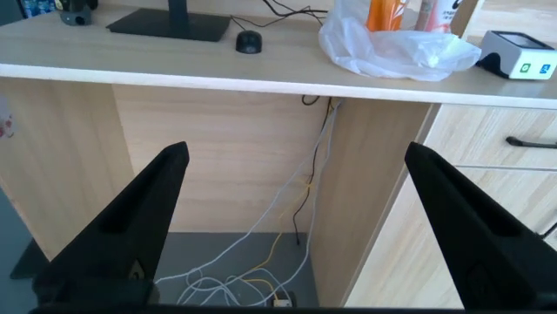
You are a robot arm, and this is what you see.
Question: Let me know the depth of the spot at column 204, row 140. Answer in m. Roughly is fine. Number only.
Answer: 0.96

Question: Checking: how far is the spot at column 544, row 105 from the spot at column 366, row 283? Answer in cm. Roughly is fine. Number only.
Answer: 58

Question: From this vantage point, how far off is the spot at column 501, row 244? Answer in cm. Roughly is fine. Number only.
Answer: 8

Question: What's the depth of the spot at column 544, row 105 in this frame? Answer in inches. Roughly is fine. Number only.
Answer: 19

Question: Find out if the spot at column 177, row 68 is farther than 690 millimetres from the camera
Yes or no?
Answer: No.

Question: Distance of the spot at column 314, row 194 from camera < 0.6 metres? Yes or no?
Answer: No.

